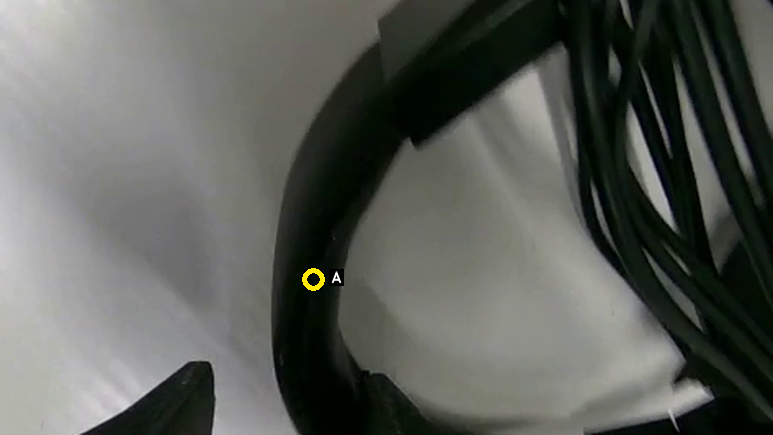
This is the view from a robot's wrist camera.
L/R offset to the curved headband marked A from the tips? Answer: right: 0.3 in
